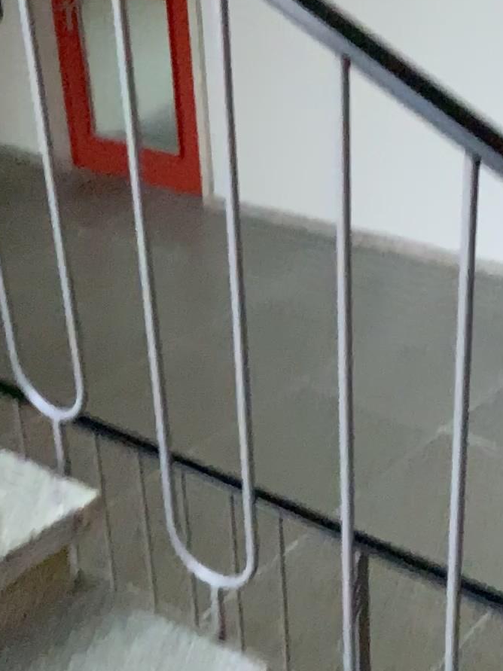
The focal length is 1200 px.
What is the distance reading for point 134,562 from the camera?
3.38 m

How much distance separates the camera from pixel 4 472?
1719mm

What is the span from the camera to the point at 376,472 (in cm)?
422

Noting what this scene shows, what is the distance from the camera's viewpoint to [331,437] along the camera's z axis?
133 cm
